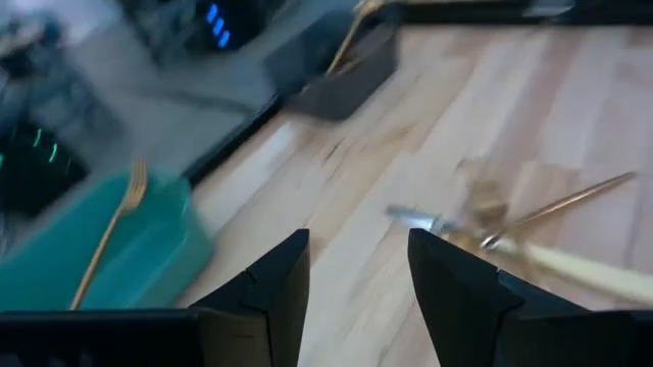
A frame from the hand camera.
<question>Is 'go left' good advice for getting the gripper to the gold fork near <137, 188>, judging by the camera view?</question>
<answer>Yes.</answer>
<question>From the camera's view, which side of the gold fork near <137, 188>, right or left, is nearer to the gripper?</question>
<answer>Right.</answer>
